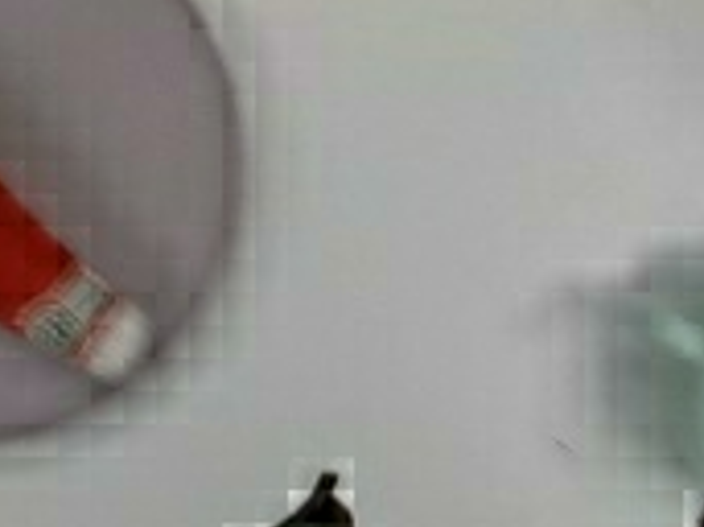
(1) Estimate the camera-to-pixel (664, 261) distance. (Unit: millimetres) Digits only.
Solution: 571
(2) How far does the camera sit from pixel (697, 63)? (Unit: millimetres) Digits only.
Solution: 578
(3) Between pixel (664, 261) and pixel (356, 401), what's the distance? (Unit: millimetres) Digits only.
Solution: 150
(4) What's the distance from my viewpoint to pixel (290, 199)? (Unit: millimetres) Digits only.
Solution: 562
